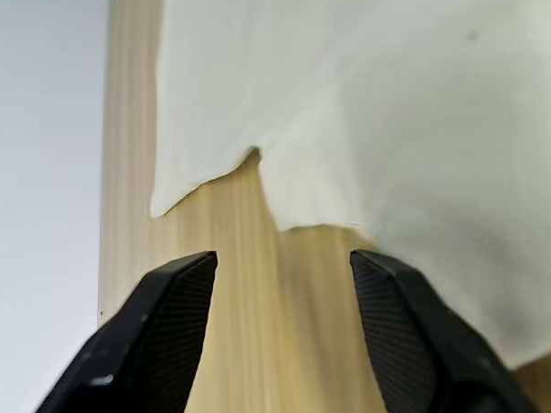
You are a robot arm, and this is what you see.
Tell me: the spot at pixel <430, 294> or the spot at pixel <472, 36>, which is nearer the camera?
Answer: spot at pixel <430, 294>
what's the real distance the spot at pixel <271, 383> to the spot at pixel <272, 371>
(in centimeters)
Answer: 0.6
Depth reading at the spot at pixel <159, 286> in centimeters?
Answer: 6.5
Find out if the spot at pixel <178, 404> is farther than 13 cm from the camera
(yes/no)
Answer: No.
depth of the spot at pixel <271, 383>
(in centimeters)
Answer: 13.5
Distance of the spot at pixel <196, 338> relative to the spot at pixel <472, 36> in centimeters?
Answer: 13.9
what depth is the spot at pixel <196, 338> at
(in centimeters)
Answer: 7.8
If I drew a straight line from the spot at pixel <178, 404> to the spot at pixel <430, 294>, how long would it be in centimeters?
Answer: 6.7
